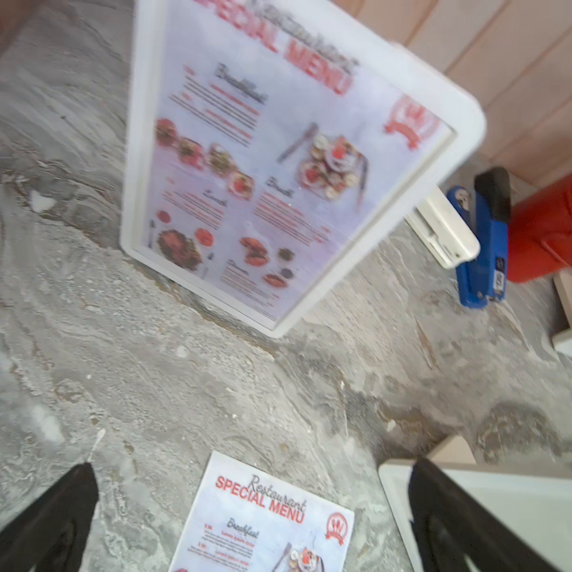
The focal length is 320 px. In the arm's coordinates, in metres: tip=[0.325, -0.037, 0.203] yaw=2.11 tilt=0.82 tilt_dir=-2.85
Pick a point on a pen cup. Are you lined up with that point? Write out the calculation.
Pen cup: pixel (559, 233)
Where the gripper would land if it went straight down: (192, 429)
Offset right in the image ≈ 0.354 m
Offset up in the image ≈ 0.175 m
Image right, in the arm's axes = (cos(yaw), sin(yaw)) = (cos(2.11), sin(2.11)) = (-0.513, 0.858)
Image up, in the arm's axes = (-sin(yaw), cos(yaw)) = (-0.858, -0.513)
Move = offset right × image right + offset up × image up = 0.354 × (-0.513, 0.858) + 0.175 × (-0.858, -0.513) = (-0.332, 0.214) m
Goal = tip + move = (0.325, -0.037) + (-0.332, 0.214) = (-0.007, 0.177) m
Distance to move = √((-0.332)² + 0.214²) = 0.395 m
Lined up (within 0.02 m)? 0.395 ≥ 0.02, so no
